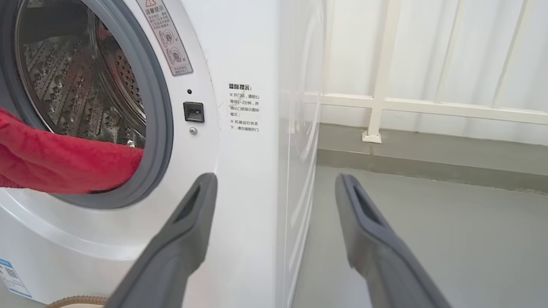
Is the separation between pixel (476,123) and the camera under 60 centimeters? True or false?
False.
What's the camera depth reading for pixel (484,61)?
About 97.7 centimeters.
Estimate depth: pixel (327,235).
About 79.7 centimeters.
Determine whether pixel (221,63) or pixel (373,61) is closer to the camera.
Pixel (221,63).
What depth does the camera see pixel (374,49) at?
About 101.6 centimeters.
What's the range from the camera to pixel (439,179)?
About 102.8 centimeters.
